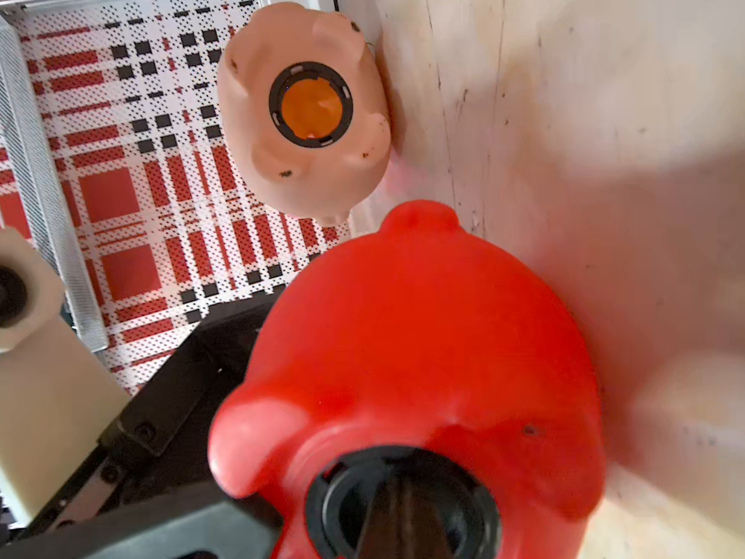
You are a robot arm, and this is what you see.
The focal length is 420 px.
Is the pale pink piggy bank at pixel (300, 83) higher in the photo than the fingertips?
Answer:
Yes.
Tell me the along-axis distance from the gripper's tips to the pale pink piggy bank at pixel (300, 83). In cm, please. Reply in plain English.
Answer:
Looking down the gripper's axis, the fingertips are behind the pale pink piggy bank at pixel (300, 83) by 19.1 cm.
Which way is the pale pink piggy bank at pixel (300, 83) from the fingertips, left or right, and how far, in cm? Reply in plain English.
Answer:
I need to move sideways to line up with the pale pink piggy bank at pixel (300, 83), and the move is 5.6 cm left.
